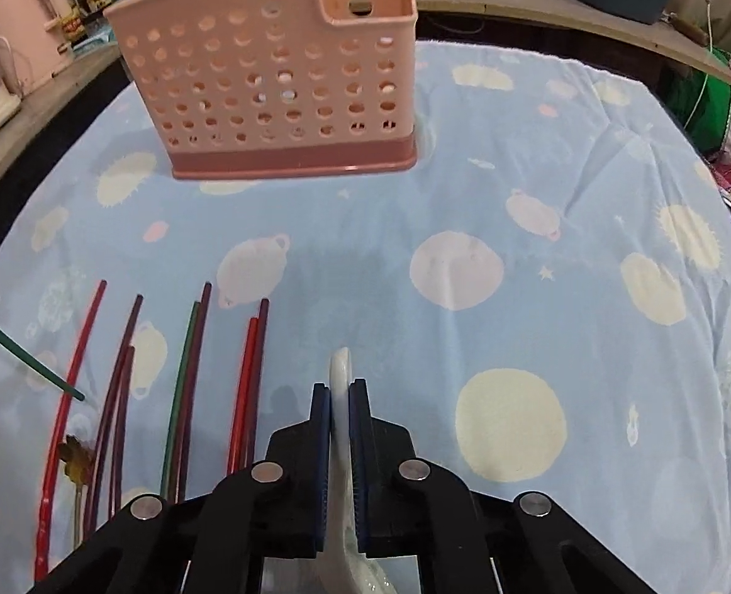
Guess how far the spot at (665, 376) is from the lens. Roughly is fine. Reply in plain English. I'd say 16 centimeters.
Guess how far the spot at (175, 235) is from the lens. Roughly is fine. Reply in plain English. I'd say 23 centimeters.
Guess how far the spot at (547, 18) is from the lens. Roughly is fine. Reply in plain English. I'd say 40 centimeters.
